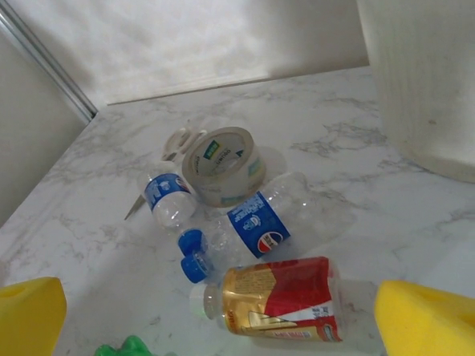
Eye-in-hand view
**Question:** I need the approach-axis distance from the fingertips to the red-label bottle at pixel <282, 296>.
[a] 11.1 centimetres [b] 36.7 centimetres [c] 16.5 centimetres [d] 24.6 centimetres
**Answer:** a

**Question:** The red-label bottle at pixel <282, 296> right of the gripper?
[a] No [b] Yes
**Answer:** b

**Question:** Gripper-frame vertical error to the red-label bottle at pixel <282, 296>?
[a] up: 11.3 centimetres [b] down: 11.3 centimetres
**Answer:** b

